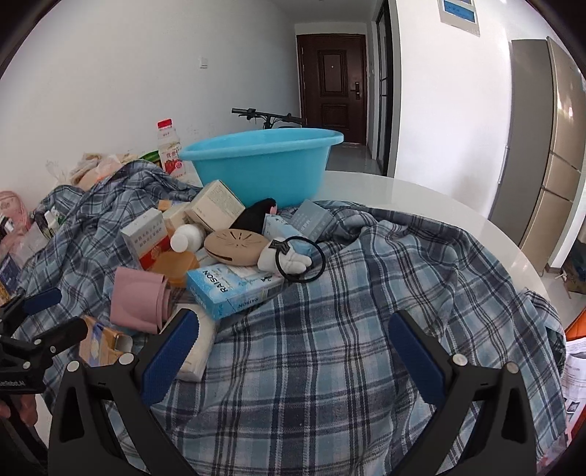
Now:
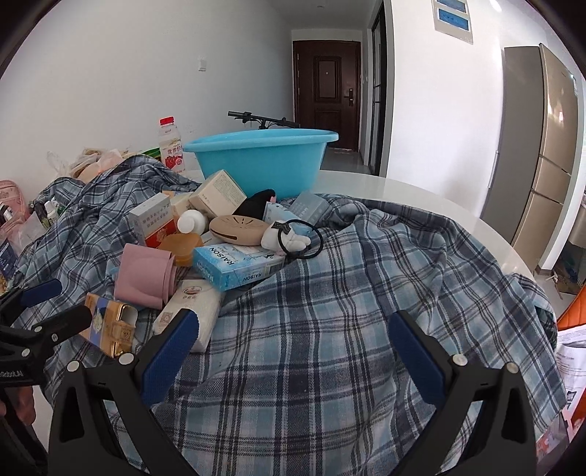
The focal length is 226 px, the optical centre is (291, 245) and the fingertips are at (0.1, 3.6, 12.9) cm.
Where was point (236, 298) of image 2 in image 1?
[231, 326]
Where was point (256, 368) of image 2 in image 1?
[250, 403]
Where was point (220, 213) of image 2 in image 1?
[217, 227]
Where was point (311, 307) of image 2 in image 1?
[311, 333]
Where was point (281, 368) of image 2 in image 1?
[276, 402]
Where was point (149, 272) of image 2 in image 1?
[142, 296]
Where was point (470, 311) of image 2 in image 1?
[479, 335]
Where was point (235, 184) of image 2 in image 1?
[232, 194]
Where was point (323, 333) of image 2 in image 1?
[322, 365]
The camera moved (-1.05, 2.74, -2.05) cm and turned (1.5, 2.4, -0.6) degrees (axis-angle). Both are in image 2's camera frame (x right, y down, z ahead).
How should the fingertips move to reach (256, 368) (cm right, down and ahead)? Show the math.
Same point in image 1: (250, 403)
Lens distortion: too large to triangulate
Depth by eye ≈ 15.2 cm
Right of the camera ≈ -2.6 cm
Down from the camera ≈ 9.3 cm
From the fingertips = (right, down, depth) - fingertips = (-2.6, 9.3, 15.2) - (0.1, 3.6, 12.9) = (-2.7, 5.7, 2.3) cm
Between the fingers? no
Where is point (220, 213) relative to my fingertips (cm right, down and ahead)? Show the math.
Same point in image 1: (217, 227)
Lens distortion: small
Without the rotation = (217, 227) rotated by (-1.5, -2.4, 0.6) degrees = (207, 232)
Shift in y = 232 - 213 = 19 px
Pixels from centre = 232 - 245 = -13 px
Depth = (focal length × move down - pixels from centre × move ahead) / shift = (226 × 2.74 - (-13) × (-2.05)) / 19 = (619.24 - 26.65) / 19 = 592.59 / 19 = 31.2 cm
Right of the camera ≈ -10.2 cm
Down from the camera ≈ -4.7 cm
From the fingertips = (right, down, depth) - fingertips = (-10.2, -4.7, 31.2) - (0.1, 3.6, 12.9) = (-10.3, -8.3, 18.3) cm
Between the fingers? no
